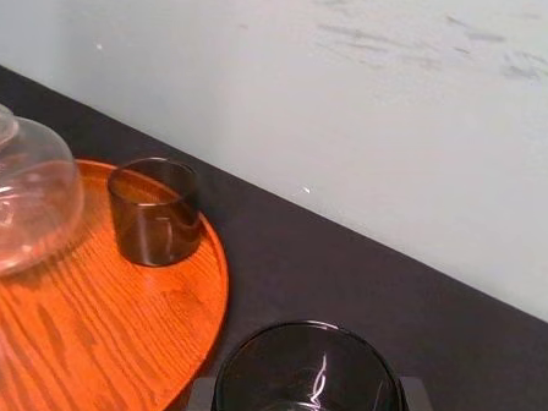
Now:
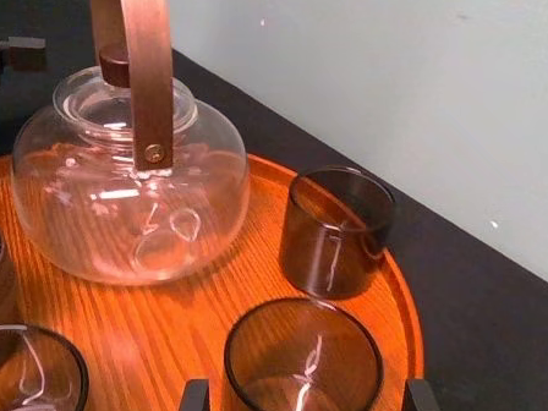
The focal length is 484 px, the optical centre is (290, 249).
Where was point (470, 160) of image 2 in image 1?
[277, 141]
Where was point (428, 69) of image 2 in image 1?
[230, 71]
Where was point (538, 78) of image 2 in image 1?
[305, 68]
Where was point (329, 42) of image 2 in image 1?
[154, 57]
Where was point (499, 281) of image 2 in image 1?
[309, 234]
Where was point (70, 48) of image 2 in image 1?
out of view
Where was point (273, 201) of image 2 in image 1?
hidden
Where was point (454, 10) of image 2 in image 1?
[236, 21]
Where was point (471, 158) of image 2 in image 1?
[277, 139]
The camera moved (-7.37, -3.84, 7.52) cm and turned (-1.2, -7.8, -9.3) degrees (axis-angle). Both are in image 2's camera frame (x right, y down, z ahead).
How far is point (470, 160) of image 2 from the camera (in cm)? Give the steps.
In image 1: (277, 141)
Lens distortion: small
With the camera's turn undone = (277, 141) rotated by (1.2, 7.8, 9.3) degrees = (362, 134)
Shift in x = 362 - 470 = -108 px
Pixels from centre = 362 - 290 = 72 px
Depth = (focal length × move right - pixels from centre × move ahead) / shift = (484 × (-7.37) - 72 × 7.52) / (-108) = (-3567.08 - 541.44) / (-108) = -4108.52 / (-108) = 38.0 cm
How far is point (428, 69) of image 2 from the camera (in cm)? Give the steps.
In image 1: (230, 71)
Lens distortion: small
With the camera's turn undone = (230, 71) rotated by (1.2, 7.8, 9.3) degrees = (326, 58)
Shift in x = 326 - 428 = -102 px
Pixels from centre = 326 - 290 = 36 px
Depth = (focal length × move right - pixels from centre × move ahead) / shift = (484 × (-7.37) - 36 × 7.52) / (-102) = (-3567.08 - 270.72) / (-102) = -3837.8 / (-102) = 37.6 cm
